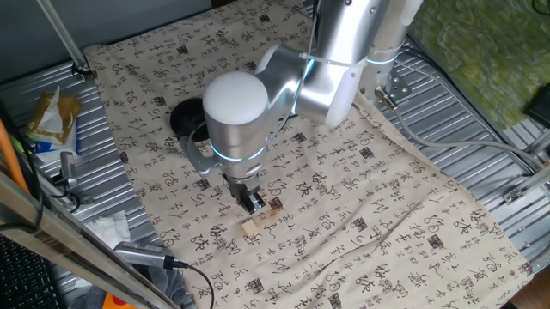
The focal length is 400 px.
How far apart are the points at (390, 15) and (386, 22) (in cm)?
2.5
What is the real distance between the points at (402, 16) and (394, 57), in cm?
16.1
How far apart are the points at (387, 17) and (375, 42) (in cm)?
8.0
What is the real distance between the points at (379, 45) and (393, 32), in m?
0.054
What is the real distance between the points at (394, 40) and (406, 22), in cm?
5.9
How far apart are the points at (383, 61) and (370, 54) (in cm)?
4.3
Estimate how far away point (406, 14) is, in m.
0.920
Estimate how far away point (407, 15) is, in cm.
92.4
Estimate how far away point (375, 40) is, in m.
1.017
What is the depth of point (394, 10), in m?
0.923
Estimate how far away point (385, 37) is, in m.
0.997
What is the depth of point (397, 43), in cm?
102.4
